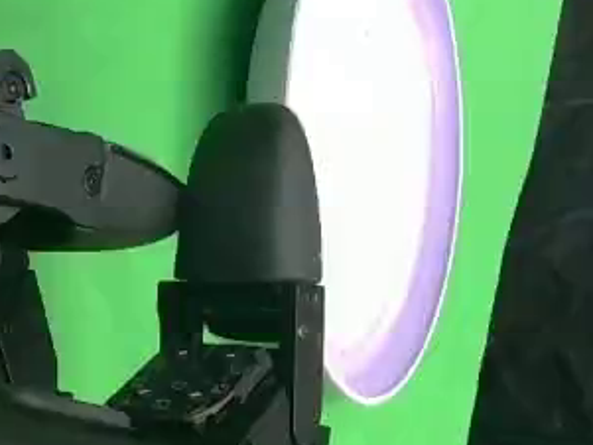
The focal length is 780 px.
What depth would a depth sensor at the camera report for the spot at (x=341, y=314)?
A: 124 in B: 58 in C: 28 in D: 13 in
D
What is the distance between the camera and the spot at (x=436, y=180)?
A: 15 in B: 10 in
A
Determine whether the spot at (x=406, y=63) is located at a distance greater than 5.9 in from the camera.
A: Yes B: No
A
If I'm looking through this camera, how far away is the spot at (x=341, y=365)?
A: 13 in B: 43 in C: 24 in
A
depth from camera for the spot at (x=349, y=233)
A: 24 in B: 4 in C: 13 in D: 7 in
C
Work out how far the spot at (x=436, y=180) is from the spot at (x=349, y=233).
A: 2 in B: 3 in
B
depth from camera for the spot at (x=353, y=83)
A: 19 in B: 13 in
B
